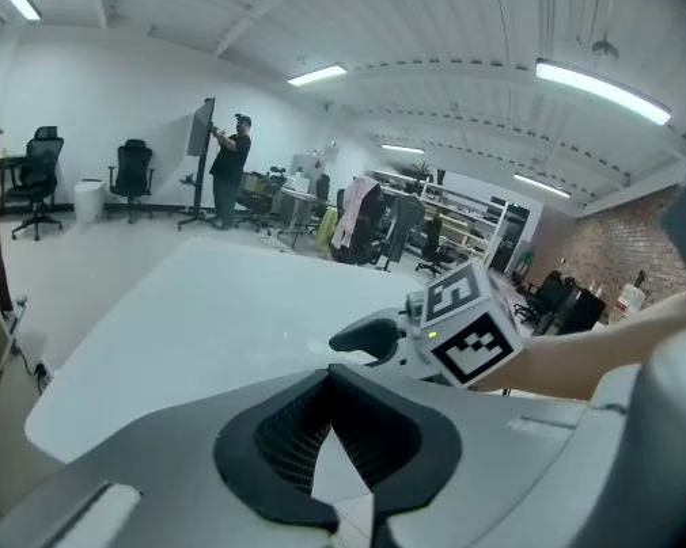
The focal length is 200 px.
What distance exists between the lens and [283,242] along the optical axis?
2.939 metres

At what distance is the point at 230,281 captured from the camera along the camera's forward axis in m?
0.397

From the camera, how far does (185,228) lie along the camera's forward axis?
2217mm

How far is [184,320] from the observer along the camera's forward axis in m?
0.259

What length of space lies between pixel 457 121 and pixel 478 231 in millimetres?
2328

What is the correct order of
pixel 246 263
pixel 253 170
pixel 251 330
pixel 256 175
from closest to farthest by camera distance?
pixel 251 330, pixel 246 263, pixel 256 175, pixel 253 170

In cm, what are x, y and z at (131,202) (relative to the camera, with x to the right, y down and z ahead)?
(-311.2, -102.2, 199.9)

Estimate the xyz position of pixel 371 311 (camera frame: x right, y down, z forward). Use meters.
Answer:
(0.069, 0.090, 0.491)

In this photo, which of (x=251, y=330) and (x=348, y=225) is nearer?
(x=251, y=330)

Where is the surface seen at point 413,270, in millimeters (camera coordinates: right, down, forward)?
(1301, -54, 3728)

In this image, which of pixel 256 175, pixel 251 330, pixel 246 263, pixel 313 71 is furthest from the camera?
pixel 256 175

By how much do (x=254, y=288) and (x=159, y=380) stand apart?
10.27 inches

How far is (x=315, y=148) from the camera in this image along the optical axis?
3911 mm

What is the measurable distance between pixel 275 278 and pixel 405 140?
216.22 inches

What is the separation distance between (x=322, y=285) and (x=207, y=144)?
274.3 centimetres

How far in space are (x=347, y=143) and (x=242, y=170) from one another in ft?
9.945

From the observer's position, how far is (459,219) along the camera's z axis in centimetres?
424.8

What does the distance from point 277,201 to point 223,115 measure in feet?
6.359

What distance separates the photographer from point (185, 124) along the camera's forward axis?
6.818 feet

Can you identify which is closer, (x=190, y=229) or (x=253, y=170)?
(x=190, y=229)

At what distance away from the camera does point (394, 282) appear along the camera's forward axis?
708 millimetres

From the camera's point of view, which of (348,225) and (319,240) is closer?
(348,225)

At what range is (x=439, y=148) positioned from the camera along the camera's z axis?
419.6 centimetres
